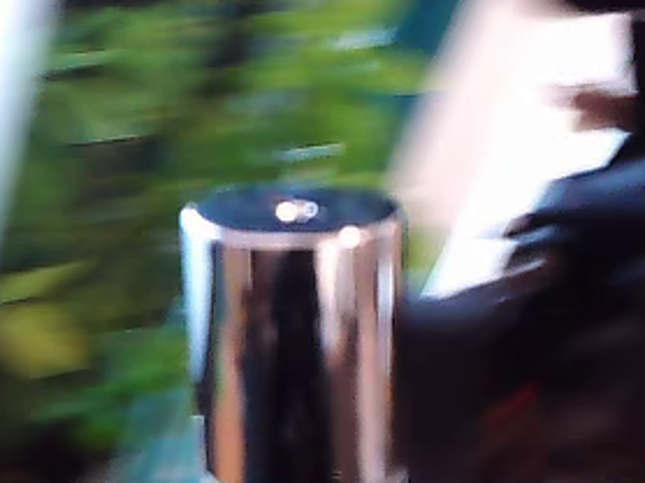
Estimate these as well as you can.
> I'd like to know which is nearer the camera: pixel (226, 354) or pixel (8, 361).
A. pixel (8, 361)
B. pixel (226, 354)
B
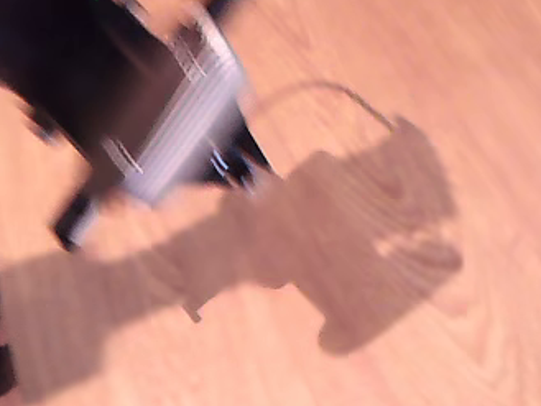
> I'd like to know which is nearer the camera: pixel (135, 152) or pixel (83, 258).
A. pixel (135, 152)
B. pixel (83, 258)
A
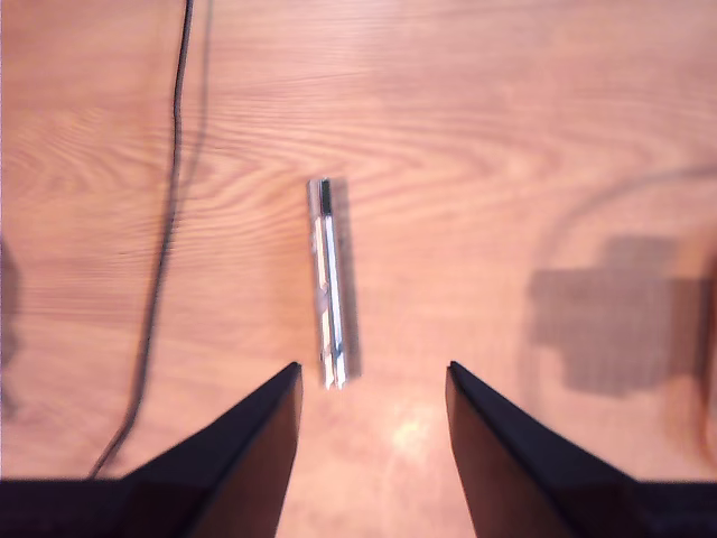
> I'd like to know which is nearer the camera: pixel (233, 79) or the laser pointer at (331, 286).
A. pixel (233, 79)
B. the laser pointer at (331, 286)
B
